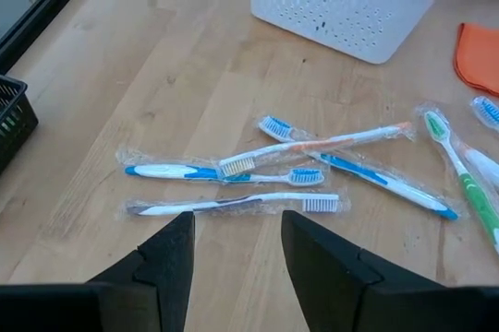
Of two statements, 'the green toothbrush near 437,124 is left of the centre' and 'the green toothbrush near 437,124 is right of the centre', which is false, the second or the first? Return JSON.
=> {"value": "the first"}
In the camera image, which side of the white toothbrush near 320,203, right or left, is the one farther from the gripper? Return JSON.
=> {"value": "right"}
Always grabbing the rightmost remaining item in view, which of the white toothbrush near 320,203 or the green toothbrush near 437,124 gets picked second? Return JSON.
=> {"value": "the white toothbrush"}
Rotating the picture 90 degrees counterclockwise, which would sit farther left, the green toothbrush near 437,124 or the white toothbrush near 320,203? Return JSON.
=> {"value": "the green toothbrush"}
